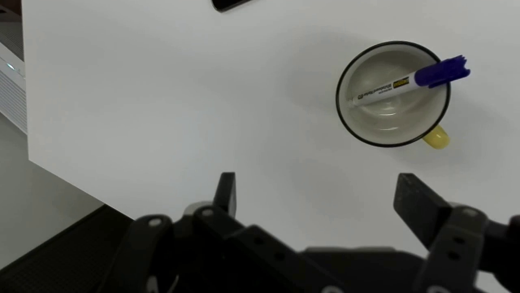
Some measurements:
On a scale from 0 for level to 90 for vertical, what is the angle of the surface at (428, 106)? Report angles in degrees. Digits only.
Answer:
81
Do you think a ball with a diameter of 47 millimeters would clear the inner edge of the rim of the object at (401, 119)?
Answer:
yes
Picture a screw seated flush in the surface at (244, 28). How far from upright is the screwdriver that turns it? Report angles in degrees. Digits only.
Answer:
0
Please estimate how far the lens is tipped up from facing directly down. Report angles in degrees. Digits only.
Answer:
29
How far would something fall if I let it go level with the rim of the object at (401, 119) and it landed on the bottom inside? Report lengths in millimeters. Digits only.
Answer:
81
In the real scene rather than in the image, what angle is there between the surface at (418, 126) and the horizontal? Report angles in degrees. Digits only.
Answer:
88
